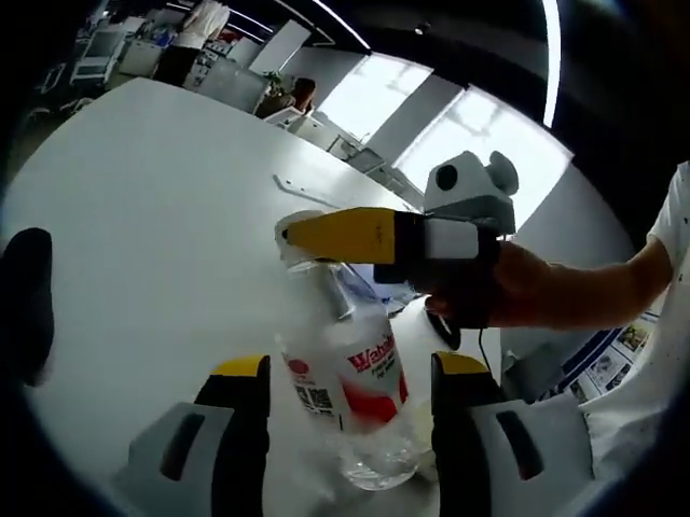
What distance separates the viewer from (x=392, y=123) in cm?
285.2

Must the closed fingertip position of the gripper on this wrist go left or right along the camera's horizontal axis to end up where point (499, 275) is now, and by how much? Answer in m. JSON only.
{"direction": "right", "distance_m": 0.108}

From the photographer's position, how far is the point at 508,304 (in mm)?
150

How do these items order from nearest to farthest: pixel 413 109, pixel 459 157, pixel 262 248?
pixel 459 157
pixel 262 248
pixel 413 109

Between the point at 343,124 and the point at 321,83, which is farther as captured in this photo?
the point at 321,83

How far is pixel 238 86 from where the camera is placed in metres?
1.017

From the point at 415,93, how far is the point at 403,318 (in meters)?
3.545

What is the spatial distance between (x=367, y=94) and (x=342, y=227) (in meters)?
4.179

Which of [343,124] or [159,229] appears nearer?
[159,229]

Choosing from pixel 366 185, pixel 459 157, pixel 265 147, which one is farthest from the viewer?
pixel 366 185

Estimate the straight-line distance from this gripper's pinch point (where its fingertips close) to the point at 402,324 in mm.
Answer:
211

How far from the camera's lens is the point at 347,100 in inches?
134.03

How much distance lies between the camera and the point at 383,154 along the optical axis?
2930 mm

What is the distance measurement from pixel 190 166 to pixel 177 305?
0.220 metres

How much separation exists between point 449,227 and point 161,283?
189 millimetres

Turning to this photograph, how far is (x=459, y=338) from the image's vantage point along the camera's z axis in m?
0.409

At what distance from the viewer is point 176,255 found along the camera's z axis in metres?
0.146

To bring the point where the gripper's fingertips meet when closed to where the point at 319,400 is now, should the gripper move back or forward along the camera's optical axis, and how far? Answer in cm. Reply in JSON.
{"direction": "back", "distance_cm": 3.6}

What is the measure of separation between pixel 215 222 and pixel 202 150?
7.50 inches

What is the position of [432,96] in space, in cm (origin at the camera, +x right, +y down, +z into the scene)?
(117.0, -230.6, 250.5)

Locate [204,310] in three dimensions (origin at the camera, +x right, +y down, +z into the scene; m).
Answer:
(-0.106, 0.039, 0.136)

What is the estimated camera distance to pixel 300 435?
0.372 feet

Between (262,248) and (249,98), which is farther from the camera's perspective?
(249,98)

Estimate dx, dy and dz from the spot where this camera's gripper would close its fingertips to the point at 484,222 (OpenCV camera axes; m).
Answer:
(0.091, -0.074, 0.007)

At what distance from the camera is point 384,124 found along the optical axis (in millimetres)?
2923

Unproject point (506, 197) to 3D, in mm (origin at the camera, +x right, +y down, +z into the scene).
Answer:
(123, -47, 146)

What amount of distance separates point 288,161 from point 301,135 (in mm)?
2978
